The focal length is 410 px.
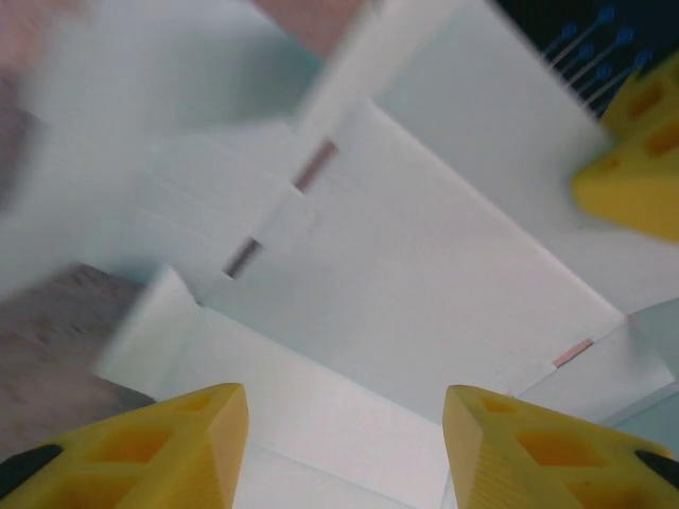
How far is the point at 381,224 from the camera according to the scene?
0.137 m

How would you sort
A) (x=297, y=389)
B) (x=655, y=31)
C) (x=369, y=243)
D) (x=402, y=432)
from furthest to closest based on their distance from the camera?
(x=655, y=31)
(x=402, y=432)
(x=297, y=389)
(x=369, y=243)

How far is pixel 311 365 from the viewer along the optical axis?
0.178 m

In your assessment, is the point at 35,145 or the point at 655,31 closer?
the point at 35,145

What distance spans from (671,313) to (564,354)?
0.137 ft

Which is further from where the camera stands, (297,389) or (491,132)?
(297,389)

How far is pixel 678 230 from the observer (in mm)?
113

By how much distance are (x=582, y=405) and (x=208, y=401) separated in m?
0.194

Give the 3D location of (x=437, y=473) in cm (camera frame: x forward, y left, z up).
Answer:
(20.3, -4.9, -10.9)

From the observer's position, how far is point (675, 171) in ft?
0.334

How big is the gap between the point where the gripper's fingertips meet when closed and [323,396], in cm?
9.1

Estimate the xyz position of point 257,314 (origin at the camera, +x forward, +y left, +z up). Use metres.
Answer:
(0.162, 0.032, -0.024)

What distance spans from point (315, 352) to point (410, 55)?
0.119 m

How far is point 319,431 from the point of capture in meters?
0.177

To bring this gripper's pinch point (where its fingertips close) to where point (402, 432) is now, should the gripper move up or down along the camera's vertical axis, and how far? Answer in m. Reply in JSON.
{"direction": "down", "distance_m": 0.052}

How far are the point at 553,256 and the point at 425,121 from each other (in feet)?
0.231

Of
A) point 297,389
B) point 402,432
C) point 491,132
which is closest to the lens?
point 491,132

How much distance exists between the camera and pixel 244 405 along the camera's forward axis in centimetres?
9.3

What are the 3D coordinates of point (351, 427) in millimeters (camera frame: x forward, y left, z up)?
(186, -6, -79)

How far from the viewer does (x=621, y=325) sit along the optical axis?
0.554ft

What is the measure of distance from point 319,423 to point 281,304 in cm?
5.9

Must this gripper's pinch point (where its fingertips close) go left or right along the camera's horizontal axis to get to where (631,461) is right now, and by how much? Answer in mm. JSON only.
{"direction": "right", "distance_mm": 41}

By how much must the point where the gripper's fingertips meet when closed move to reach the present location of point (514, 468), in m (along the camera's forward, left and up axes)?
(-0.035, -0.024, 0.004)

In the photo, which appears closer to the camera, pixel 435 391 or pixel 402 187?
pixel 402 187

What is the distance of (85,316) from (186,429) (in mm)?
124

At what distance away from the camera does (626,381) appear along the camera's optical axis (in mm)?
190

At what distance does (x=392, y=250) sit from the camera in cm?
14.4
